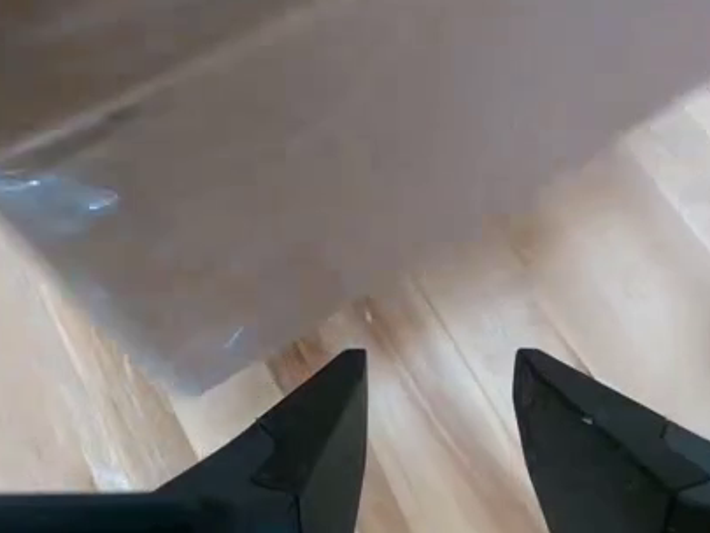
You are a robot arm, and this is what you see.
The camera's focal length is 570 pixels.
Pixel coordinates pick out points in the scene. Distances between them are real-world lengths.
Question: What's the length of the vector from point (433, 518) to point (461, 461)? Reply in plain English.
Answer: My estimate is 2.7cm.

Question: Would point (509, 218) be more than 20cm from the camera in this shot? Write 1 for yes and 0 for no.
Answer: 1

Question: Estimate the camera's range to point (502, 493). Reply in plain English.
Answer: It's about 24.9cm away.

Question: Tell me how far it is between point (556, 241) and point (69, 512). Reply in plain English.
Answer: roughly 27.9cm

Question: For this image, determine the depth of point (433, 518). Reply in plain English.
Answer: It's roughly 24.7cm from the lens.

